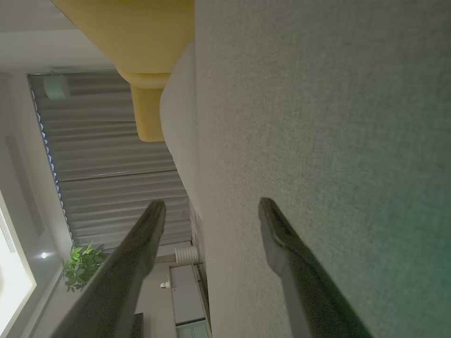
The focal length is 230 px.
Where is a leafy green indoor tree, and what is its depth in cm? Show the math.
Location: (80, 268)
Edges: (69, 291), (91, 246)
Size in the image = √((91 − 69)² + (291 − 246)²) = 50 px
True size ≈ 68.4 cm
Distance = focal length × true size ÷ size in the image = 230 × 68.4 ÷ 50 = 314.6 cm
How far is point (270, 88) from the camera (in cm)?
14.6
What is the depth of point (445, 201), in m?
0.071
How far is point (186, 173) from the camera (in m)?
0.776
